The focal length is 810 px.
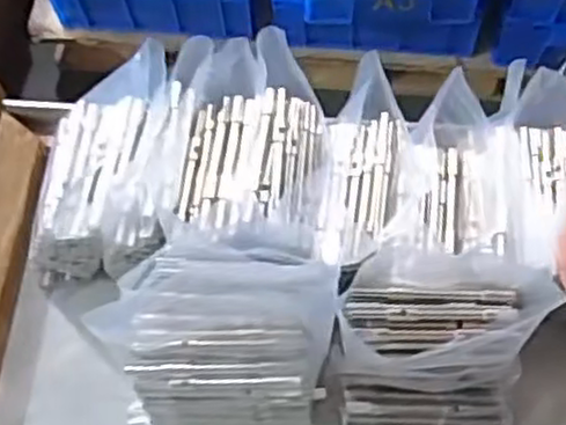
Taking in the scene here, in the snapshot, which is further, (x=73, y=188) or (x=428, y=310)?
(x=73, y=188)

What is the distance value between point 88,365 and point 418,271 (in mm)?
266

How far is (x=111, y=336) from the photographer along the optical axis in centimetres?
55.4

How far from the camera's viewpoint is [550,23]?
117.9 cm

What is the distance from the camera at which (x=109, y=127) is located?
0.624 meters

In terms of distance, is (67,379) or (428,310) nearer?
(428,310)

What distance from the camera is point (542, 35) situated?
120.5cm

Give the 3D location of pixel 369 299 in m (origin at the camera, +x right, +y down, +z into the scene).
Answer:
(0.059, 0.059, 0.549)

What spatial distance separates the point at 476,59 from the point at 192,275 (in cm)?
91.6

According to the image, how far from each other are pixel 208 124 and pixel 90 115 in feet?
0.301

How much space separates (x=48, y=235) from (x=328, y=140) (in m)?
0.214

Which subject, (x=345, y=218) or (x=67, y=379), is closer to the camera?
(x=345, y=218)

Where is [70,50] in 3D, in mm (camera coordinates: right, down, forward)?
(-373, -286, 1445)

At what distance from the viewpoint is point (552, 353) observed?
0.625 m

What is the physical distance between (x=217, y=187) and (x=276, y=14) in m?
0.743

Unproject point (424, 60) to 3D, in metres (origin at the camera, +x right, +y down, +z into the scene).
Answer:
(0.235, -0.252, 1.322)

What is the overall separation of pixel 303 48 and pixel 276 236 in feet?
2.649

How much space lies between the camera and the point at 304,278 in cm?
55.5

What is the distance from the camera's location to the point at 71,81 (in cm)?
147.6

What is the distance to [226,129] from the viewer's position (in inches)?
24.19

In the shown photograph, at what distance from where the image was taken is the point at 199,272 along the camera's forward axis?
0.554 m
